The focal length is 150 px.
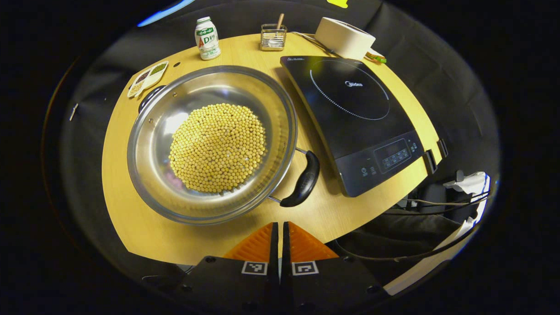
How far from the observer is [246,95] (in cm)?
23.7

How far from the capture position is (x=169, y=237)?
0.18m

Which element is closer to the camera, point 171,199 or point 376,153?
point 171,199

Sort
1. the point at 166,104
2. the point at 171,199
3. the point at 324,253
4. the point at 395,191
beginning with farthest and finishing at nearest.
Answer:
the point at 395,191 > the point at 166,104 > the point at 171,199 > the point at 324,253

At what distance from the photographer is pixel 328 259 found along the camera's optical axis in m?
0.07

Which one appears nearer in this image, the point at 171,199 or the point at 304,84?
the point at 171,199

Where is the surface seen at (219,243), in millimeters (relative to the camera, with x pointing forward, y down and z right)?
(195, 168, -104)

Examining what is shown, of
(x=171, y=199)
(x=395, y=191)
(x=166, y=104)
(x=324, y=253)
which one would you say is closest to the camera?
(x=324, y=253)

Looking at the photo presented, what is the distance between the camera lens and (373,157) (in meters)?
0.21

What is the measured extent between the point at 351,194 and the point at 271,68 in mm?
371

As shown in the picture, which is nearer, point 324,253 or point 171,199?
point 324,253

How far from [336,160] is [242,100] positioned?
19.9 centimetres

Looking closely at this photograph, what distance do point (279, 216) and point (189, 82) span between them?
12.12 inches

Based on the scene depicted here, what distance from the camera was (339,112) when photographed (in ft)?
0.74

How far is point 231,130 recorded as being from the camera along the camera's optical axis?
235 millimetres

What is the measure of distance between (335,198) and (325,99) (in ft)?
0.65

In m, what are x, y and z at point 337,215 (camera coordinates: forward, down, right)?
(0.224, 0.115, 0.100)

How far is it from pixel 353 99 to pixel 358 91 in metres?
0.04

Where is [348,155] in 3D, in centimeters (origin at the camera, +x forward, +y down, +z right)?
(20.6, -0.3, 10.4)

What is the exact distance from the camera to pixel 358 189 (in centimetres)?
19.5

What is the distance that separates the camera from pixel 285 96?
18.9 cm

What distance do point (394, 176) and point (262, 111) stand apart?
31.6 centimetres

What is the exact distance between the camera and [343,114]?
8.85 inches
